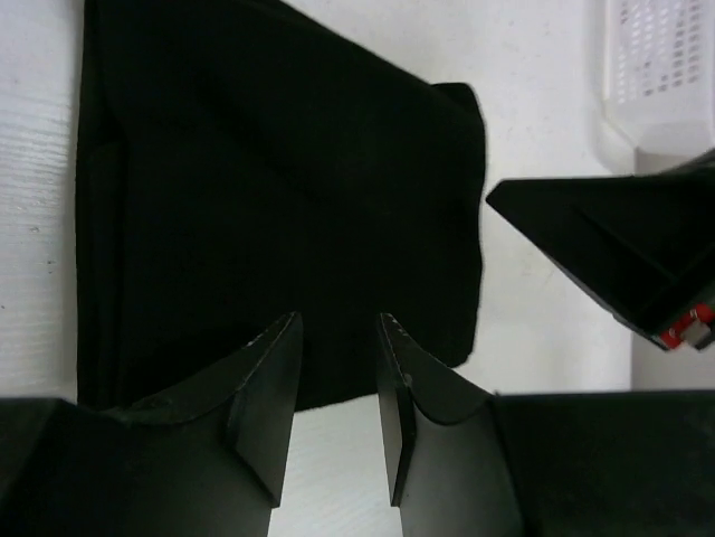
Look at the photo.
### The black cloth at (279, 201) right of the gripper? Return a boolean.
false

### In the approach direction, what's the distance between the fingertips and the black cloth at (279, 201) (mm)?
59 millimeters forward.

